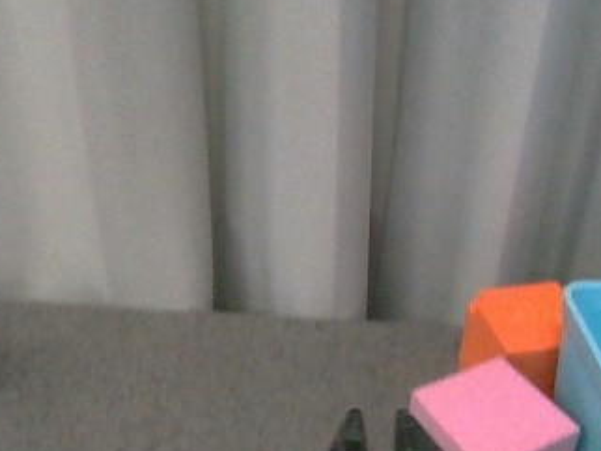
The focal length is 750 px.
[request] Which is farther out, pixel x=592, y=164 or pixel x=43, y=8?
[reply] pixel x=592, y=164
[request] Depth reading at pixel x=107, y=276? A rough figure will do.
[reply] 0.54m
[request] depth from camera for pixel x=152, y=179
A rough figure will do.
[reply] 0.49m
[request] Along the viewing direction, how far away is pixel x=256, y=60? A rough figure will do.
[reply] 0.47m
[request] Checking: how far is pixel x=323, y=356 from my camera right now? A rough figure will do.
[reply] 0.50m
[request] Work out how far pixel x=592, y=164 is from pixel x=439, y=336. A rough figure will do.
[reply] 0.17m
[request] What's the distance to pixel x=439, y=336 from the camera position? A rough figure will do.
[reply] 0.52m
